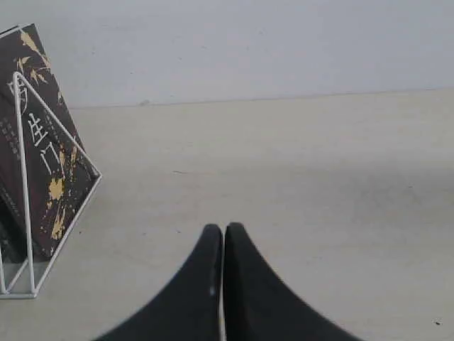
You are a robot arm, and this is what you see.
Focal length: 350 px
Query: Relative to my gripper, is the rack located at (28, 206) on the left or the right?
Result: For alignment with the rack located at (28, 206), the direction of travel is left.
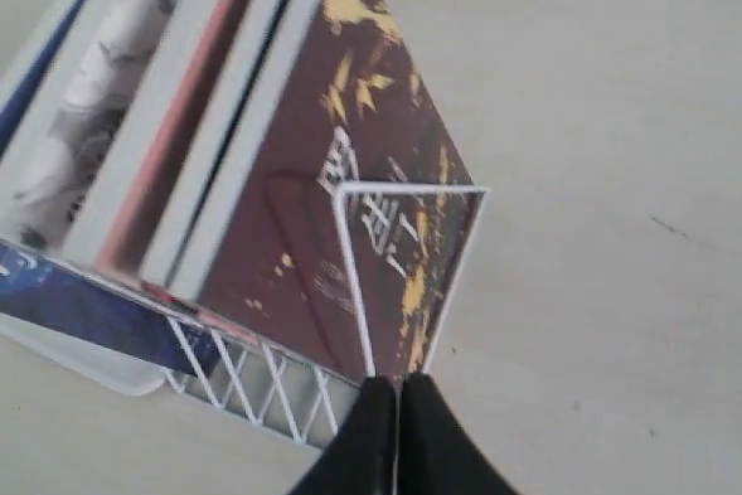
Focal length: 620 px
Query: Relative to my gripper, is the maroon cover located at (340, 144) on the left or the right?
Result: For alignment with the maroon cover located at (340, 144), the direction of travel is left.
